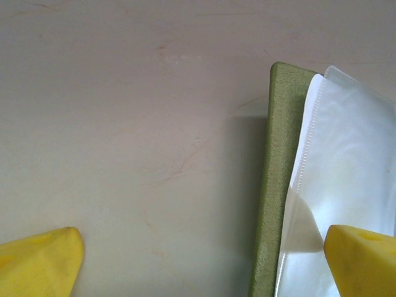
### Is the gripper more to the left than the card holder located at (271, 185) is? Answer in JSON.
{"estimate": true}

